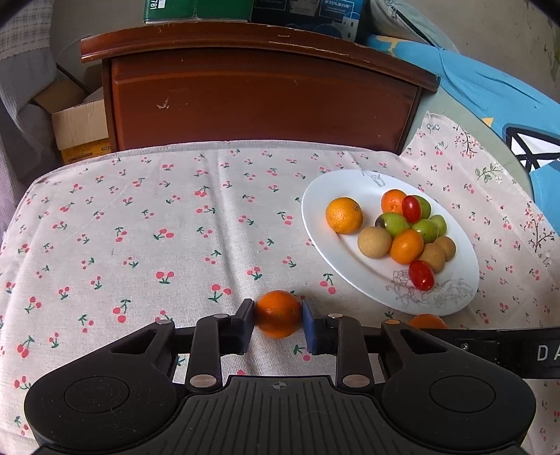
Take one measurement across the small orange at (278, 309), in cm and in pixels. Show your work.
True span ~ 2.9 cm
Edges: (277, 290), (280, 339)
Apparent span = sqrt((280 - 277)**2 + (339 - 290)**2) = 49 px
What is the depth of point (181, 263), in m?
0.188
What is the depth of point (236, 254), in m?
0.203
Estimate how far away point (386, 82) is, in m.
0.302
